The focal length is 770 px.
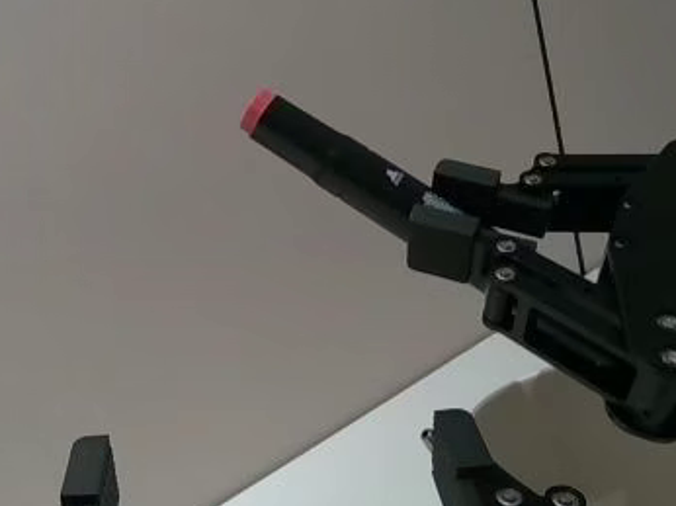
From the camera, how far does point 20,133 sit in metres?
0.328

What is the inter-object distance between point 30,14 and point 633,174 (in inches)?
9.94

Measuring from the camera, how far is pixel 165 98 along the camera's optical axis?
1.198 feet

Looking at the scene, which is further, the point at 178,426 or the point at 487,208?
the point at 178,426

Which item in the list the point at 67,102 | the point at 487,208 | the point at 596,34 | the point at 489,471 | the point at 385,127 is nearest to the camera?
the point at 489,471

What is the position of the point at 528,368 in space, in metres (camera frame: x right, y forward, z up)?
(0.117, 0.504, -0.071)

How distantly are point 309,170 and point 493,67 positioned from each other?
0.298 meters

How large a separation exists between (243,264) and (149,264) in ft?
0.176

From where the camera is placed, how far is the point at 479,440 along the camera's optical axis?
0.600 feet

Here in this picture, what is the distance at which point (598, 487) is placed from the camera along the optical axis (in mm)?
285

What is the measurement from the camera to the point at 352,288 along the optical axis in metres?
0.455

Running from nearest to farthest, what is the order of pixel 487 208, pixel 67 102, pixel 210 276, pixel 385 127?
pixel 487 208
pixel 67 102
pixel 210 276
pixel 385 127

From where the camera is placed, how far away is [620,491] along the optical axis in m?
0.284

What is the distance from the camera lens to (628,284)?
0.190 meters

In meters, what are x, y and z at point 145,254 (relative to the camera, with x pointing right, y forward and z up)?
(-0.096, 0.374, -0.001)

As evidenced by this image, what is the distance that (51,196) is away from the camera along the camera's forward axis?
34.1cm

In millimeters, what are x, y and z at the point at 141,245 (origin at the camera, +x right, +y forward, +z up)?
(-97, 372, 4)

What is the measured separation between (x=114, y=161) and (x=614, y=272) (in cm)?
24.2

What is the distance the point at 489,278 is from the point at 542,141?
1.123 ft

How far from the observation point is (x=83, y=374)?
0.366 m

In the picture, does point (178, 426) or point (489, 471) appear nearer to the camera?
point (489, 471)

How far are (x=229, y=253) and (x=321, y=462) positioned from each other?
140 mm

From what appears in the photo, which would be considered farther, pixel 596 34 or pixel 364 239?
pixel 596 34
